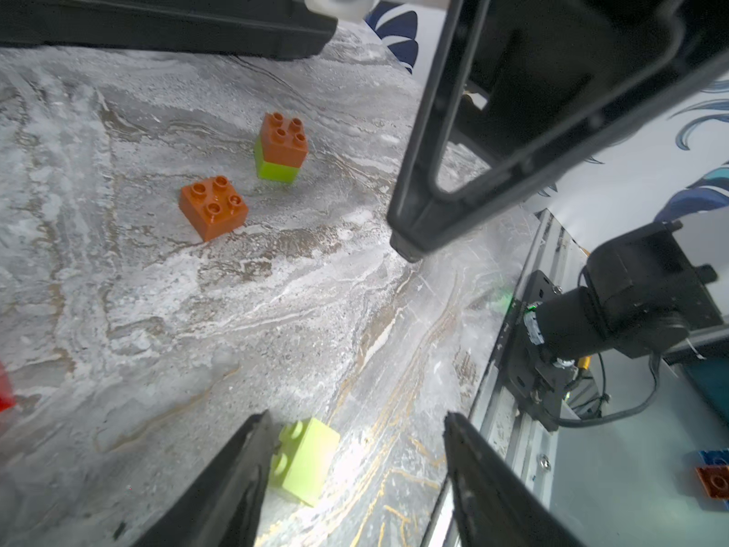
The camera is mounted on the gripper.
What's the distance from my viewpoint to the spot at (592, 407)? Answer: 333mm.
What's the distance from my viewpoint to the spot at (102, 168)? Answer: 187mm.
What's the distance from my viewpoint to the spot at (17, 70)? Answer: 183mm.
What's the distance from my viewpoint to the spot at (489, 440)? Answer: 260mm.
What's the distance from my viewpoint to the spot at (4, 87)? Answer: 176mm.
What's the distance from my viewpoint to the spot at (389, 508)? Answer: 196mm.
